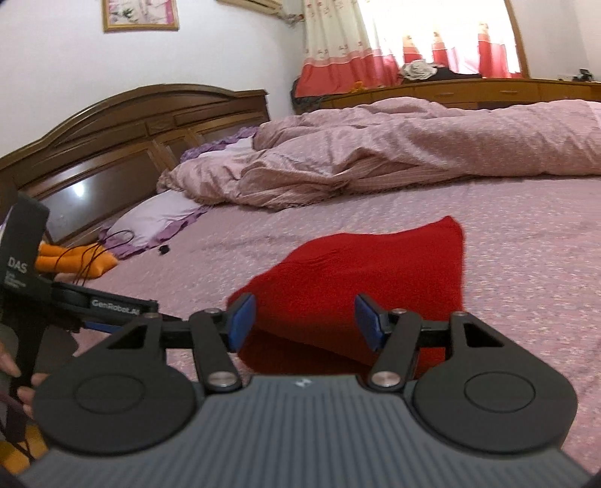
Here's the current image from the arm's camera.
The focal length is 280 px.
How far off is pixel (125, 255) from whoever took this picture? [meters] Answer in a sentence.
The distance from the camera to pixel (125, 255) is 0.69m.

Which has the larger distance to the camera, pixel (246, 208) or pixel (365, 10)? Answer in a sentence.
For pixel (246, 208) versus pixel (365, 10), the deeper object is pixel (365, 10).

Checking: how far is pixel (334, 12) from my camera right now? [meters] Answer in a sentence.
The camera's distance to pixel (334, 12) comes out to 2.11m.

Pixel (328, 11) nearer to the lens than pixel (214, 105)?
No

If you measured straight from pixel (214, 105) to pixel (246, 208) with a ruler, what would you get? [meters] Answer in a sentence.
The distance separating pixel (214, 105) and pixel (246, 208) is roughly 1.18m.

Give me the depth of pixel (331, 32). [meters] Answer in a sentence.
The range from the camera to pixel (331, 32) is 2.20m.

